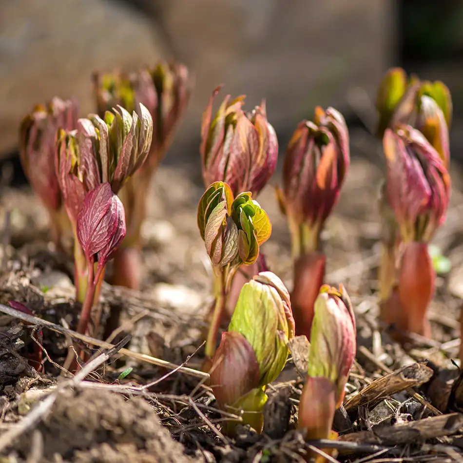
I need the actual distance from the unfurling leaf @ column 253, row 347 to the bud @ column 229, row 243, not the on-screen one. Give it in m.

0.037 m

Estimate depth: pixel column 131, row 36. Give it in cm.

55.0 cm

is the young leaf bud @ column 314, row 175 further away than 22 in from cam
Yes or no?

no

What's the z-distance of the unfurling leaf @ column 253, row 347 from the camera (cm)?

28.5 cm

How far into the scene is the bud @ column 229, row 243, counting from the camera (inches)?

11.6 in

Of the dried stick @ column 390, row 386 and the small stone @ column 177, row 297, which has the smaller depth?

the dried stick

